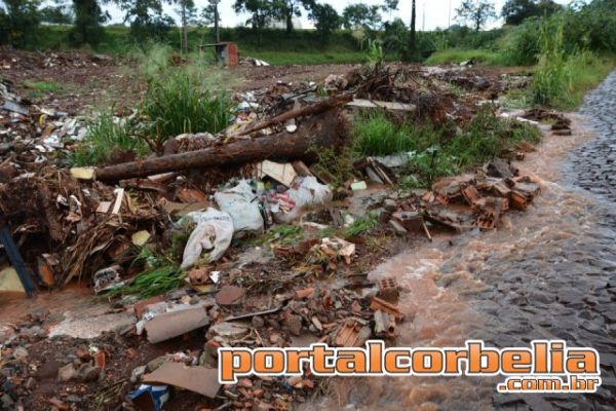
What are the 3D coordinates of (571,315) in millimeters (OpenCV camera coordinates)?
(1487, 623, 2504)

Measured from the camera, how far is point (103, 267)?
332cm

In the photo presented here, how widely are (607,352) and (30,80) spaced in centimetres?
1251

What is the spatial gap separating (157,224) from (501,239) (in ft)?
9.08

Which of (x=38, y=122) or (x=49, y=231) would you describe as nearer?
(x=49, y=231)

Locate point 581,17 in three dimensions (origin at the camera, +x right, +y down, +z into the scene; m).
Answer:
(8.46, -5.80, 13.72)

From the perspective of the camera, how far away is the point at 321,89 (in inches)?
263

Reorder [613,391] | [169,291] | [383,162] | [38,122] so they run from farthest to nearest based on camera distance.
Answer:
1. [38,122]
2. [383,162]
3. [169,291]
4. [613,391]

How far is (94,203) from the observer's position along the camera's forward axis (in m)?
3.67

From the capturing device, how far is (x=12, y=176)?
3.84 metres

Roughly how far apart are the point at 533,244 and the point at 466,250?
506 millimetres

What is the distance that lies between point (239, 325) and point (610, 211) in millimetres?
3331

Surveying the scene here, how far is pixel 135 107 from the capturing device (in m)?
6.83

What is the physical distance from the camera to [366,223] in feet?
12.4

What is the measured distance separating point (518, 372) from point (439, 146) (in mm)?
3667

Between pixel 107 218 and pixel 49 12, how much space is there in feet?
72.1

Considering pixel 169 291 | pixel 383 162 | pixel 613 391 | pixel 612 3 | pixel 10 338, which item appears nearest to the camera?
pixel 613 391

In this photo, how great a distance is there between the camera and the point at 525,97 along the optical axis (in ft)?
28.6

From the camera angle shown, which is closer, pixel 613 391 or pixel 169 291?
pixel 613 391

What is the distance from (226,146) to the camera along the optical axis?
4.46m

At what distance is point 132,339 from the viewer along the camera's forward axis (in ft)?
8.26

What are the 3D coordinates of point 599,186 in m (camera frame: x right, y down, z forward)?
(2.93, -0.19, 4.46)

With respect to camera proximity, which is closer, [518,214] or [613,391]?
[613,391]
